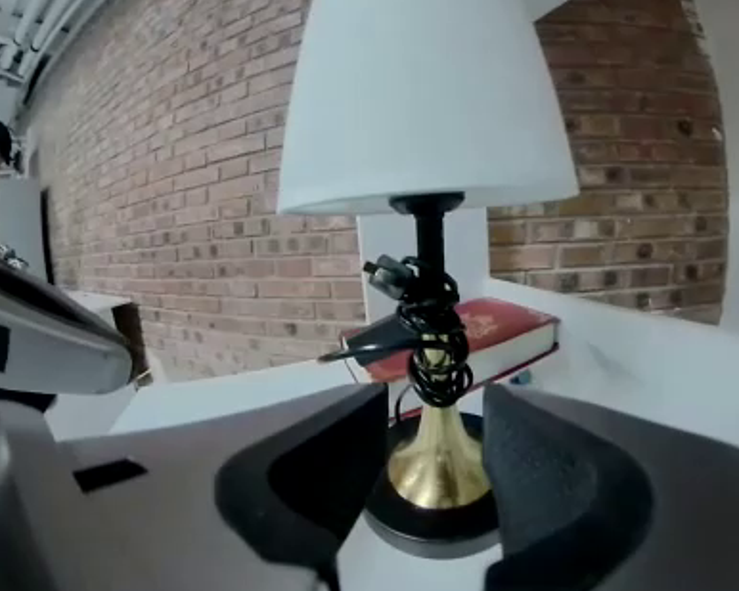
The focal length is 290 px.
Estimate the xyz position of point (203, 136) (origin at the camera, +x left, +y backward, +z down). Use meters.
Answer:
(0.550, -0.815, -0.475)

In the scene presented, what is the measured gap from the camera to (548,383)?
29.4cm

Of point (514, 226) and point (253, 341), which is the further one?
point (253, 341)

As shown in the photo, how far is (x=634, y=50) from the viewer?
32.9 cm

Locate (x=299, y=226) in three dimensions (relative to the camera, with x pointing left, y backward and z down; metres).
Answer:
(0.186, -0.756, -0.175)

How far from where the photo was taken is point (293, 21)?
614 mm

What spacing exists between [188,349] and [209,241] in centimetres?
45.3

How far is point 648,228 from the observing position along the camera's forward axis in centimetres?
44.2

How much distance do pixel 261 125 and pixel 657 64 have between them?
1036mm

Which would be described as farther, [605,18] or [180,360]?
[180,360]

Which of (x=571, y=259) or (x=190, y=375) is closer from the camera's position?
(x=571, y=259)

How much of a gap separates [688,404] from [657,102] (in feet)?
2.147

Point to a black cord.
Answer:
(424,314)

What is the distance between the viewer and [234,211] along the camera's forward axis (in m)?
0.829

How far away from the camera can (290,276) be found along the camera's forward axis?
806mm

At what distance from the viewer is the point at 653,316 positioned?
0.735 feet

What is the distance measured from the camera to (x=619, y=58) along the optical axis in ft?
1.156

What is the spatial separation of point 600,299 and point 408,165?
66.3 cm
